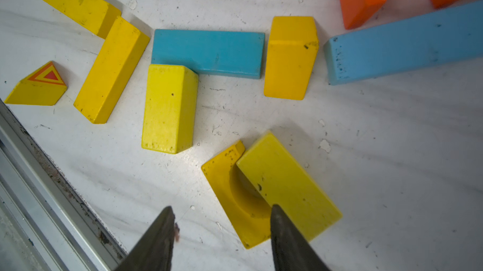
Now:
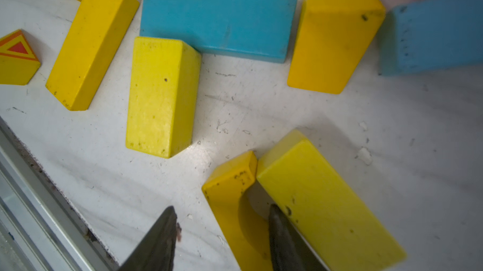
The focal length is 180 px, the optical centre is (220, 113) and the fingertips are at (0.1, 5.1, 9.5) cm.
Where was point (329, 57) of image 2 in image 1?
[289, 73]
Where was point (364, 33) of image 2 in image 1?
[308, 56]
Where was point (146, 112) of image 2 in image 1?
[158, 119]
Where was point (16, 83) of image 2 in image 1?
[46, 104]
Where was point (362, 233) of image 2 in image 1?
[311, 201]
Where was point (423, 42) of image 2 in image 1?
[350, 60]
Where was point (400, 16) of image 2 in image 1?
[334, 43]
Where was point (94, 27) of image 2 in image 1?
[116, 58]
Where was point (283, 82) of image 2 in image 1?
[261, 92]
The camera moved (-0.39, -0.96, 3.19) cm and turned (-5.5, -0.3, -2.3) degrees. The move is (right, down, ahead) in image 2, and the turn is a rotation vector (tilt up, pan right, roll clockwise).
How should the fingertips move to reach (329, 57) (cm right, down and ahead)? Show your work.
Match in image 1: (289, 73)
Lens distortion: small
Without the rotation = (289, 73) rotated by (5.5, 0.3, 2.3) degrees = (294, 57)
Shift in x = 294 − 329 = -35 px
Pixels from centre = 294 − 220 = 74 px
Depth = (focal length × move right − pixels from centre × move ahead) ÷ shift = (180 × (-0.39) − 74 × 3.19) ÷ (-35) = (-70.2 − 236.06) ÷ (-35) = -306.26 ÷ (-35) = 8.8 cm
Right of the camera = (x − centre x) × depth ÷ focal length = (329 − 220) × 8.8 ÷ 180 = 5.3 cm
Down from the camera = (y − centre y) × depth ÷ focal length = (57 − 113) × 8.8 ÷ 180 = -2.7 cm
Offset = (right, down, depth) − fingertips = (5.3, -2.7, 8.8) − (0.1, 5.1, 9.5) = (5.2, -7.8, -0.7) cm
Between the fingers? no
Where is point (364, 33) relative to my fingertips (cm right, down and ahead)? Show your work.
Match in image 1: (308, 56)
Lens distortion: small
Without the rotation = (308, 56) rotated by (5.5, 0.3, 2.3) degrees = (315, 40)
Shift in x = 315 − 364 = -49 px
Pixels from centre = 315 − 220 = 95 px
Depth = (focal length × move right − pixels from centre × move ahead) ÷ shift = (180 × (-0.39) − 95 × 3.19) ÷ (-49) = (-70.2 − 303.05) ÷ (-49) = -373.25 ÷ (-49) = 7.6 cm
Right of the camera ≈ 6.1 cm
Down from the camera ≈ -3.2 cm
Offset = (right, down, depth) − fingertips = (6.1, -3.2, 7.6) − (0.1, 5.1, 9.5) = (6.0, -8.3, -1.9) cm
Between the fingers? no
